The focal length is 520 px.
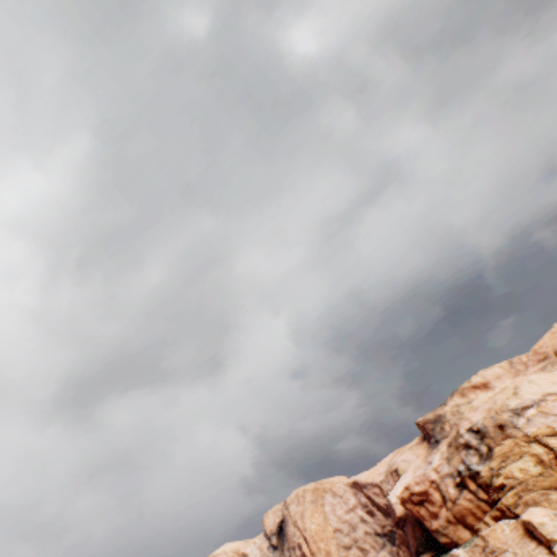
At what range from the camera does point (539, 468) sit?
35.8 metres

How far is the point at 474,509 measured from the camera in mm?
80931

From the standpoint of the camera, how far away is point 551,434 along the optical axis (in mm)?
37315

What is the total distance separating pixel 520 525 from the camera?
108ft

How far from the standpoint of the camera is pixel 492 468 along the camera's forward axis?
37797 mm

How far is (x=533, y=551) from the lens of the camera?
31.3 meters

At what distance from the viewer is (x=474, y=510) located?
80.9 metres
